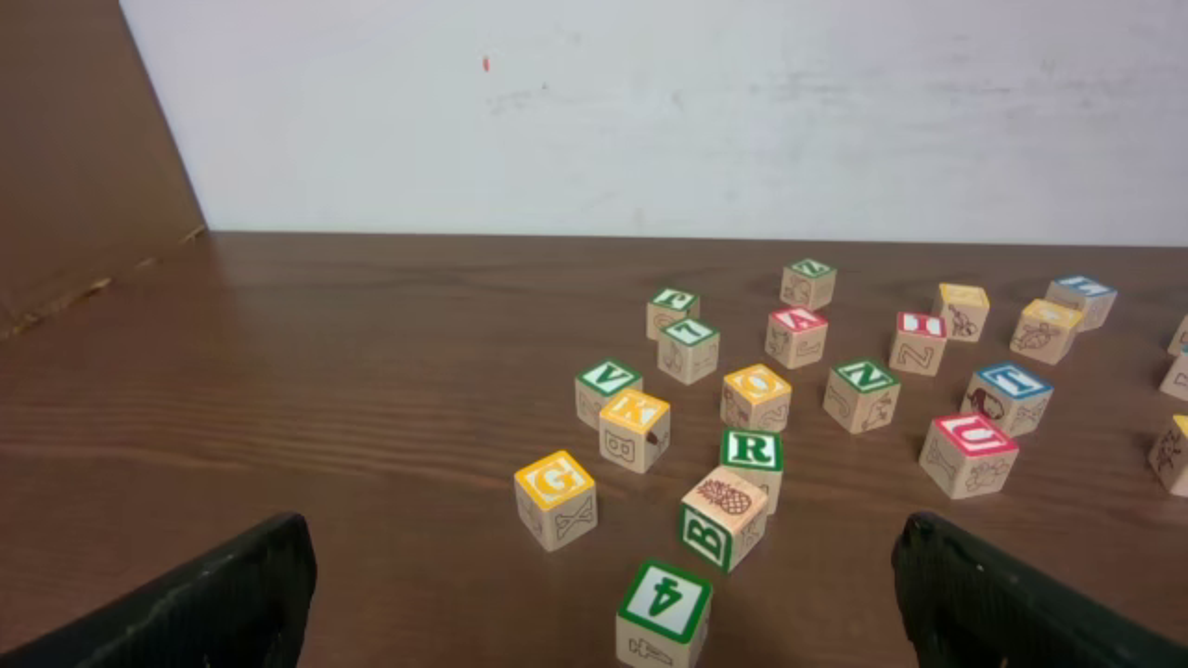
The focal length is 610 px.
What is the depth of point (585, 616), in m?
0.262
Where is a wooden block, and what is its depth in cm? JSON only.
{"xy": [554, 483], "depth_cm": 28.9}
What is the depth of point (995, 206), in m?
0.561
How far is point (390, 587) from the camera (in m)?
0.277
